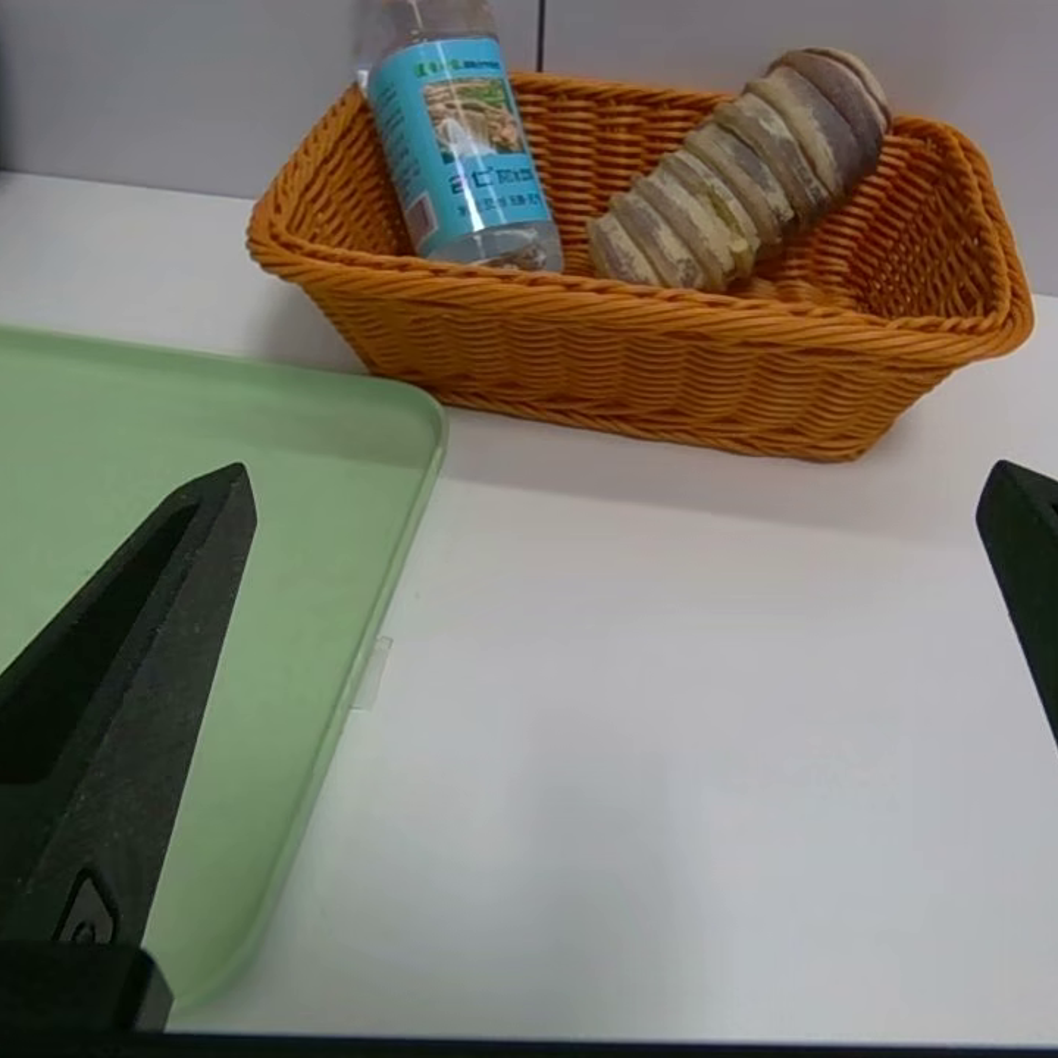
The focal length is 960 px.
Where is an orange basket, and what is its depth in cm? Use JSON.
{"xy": [775, 369], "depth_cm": 35.3}
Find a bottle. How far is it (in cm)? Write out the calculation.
Pixel: (435, 83)
Edge pixels: (385, 156), (519, 117)
Span in the image = sqrt((519 - 385)^2 + (156 - 117)^2) = 140 px
True span: about 6.1 cm
Distance from the camera = focal length * true span / span in the image = 960 * 6.1 / 140 = 41.8 cm
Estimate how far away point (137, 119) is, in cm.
53.2
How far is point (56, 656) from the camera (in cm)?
8.8
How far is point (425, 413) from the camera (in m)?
0.412
